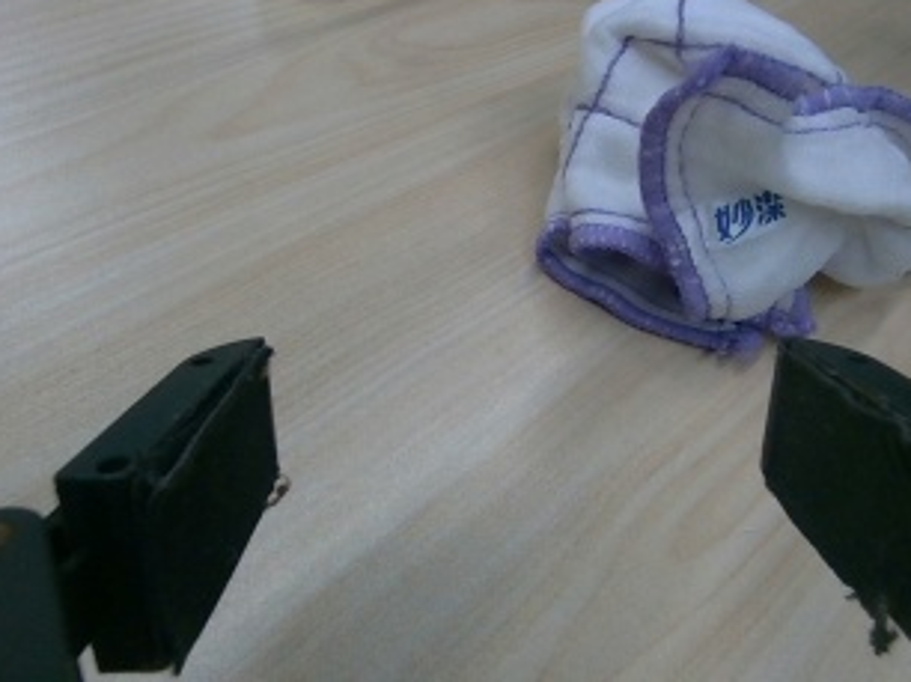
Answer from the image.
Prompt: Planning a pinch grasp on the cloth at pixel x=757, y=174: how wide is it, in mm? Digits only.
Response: 110

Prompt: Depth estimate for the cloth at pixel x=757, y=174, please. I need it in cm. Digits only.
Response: 15.2

